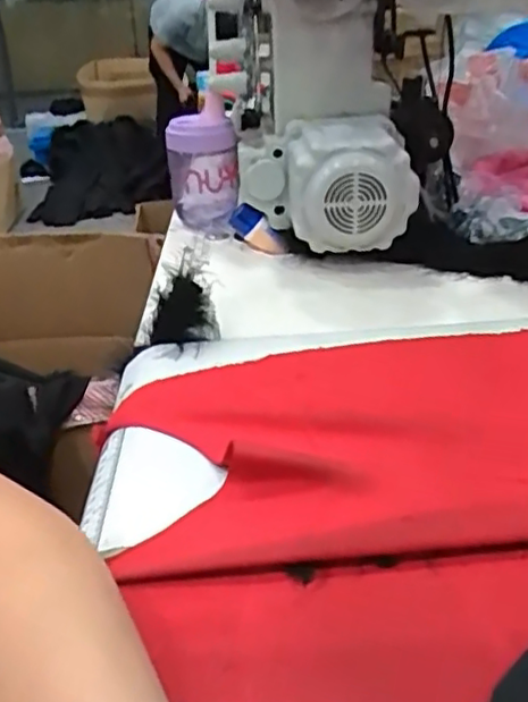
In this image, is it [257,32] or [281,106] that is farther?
[281,106]

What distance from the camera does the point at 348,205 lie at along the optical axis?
673mm

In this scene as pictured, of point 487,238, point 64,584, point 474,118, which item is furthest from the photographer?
point 474,118

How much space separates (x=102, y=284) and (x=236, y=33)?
0.875 m

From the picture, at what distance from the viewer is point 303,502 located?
404mm

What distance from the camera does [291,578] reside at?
0.352 metres

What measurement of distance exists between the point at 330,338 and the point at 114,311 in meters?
1.042

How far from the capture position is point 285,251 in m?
0.786

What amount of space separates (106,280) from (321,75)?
35.19 inches

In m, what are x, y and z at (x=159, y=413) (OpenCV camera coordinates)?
(-0.071, 0.042, 0.502)

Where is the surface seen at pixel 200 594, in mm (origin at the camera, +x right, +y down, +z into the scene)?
(-30, 114, 346)

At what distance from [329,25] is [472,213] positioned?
245 millimetres

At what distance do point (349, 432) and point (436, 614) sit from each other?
0.146 meters

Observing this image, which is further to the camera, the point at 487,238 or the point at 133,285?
the point at 133,285

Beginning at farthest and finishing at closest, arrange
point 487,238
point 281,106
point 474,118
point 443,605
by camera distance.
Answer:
point 474,118 → point 281,106 → point 487,238 → point 443,605

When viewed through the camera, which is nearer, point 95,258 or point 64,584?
point 64,584

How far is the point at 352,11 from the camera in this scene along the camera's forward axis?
0.731 meters

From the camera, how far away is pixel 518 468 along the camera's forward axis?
0.413 meters

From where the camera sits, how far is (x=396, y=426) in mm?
458

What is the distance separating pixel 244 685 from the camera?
0.300 m

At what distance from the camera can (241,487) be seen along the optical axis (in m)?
0.413

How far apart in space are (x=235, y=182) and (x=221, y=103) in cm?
8.6

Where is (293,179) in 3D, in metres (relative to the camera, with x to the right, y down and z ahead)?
(0.028, -0.165, 0.704)
